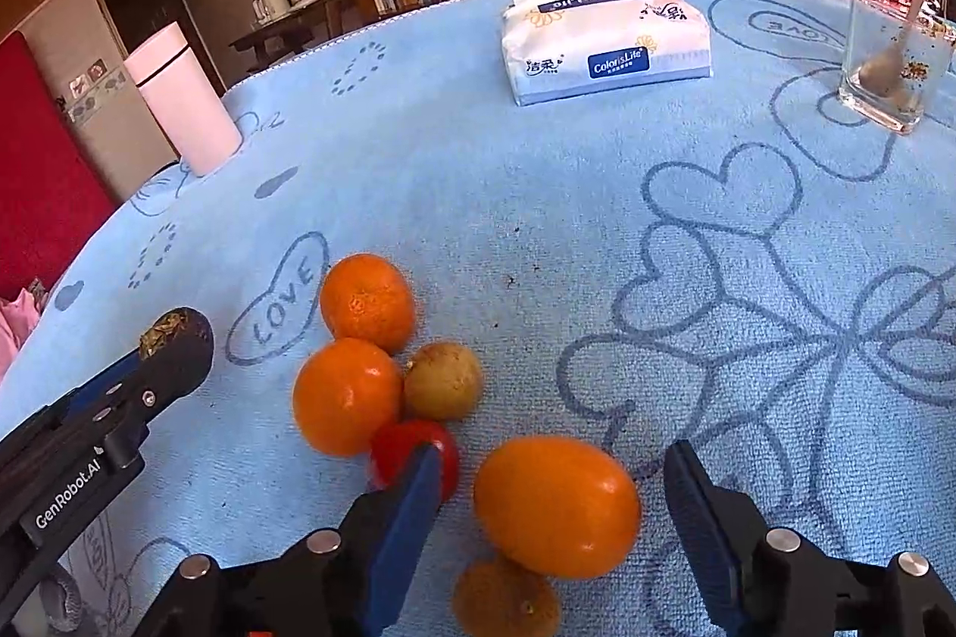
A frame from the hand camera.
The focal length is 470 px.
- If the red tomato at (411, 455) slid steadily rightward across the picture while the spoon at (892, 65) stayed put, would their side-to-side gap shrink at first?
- yes
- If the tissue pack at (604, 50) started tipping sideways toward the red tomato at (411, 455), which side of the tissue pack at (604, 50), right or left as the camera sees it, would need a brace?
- left
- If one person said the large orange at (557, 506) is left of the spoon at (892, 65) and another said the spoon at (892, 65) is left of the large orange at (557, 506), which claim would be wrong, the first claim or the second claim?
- the second claim
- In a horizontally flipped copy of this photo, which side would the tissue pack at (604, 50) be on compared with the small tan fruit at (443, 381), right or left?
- left
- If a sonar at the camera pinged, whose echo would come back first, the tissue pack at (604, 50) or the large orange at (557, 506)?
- the large orange
